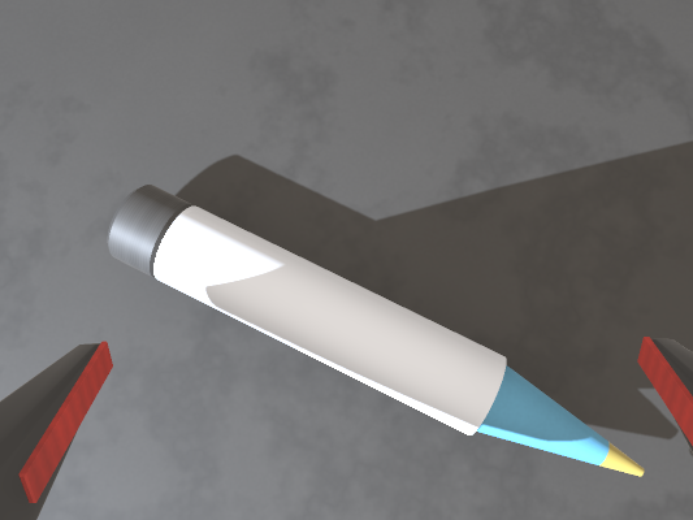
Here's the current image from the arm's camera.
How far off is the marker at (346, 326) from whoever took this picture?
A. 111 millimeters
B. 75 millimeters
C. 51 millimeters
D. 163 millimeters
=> A.
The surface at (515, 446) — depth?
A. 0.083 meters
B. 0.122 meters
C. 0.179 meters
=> B.
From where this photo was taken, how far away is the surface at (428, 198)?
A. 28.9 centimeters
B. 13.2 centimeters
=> B.
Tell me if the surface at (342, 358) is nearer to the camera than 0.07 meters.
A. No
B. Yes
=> A.
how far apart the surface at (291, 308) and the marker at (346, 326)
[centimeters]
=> 1.0 centimeters
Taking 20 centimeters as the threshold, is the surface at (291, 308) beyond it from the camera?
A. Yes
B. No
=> B.
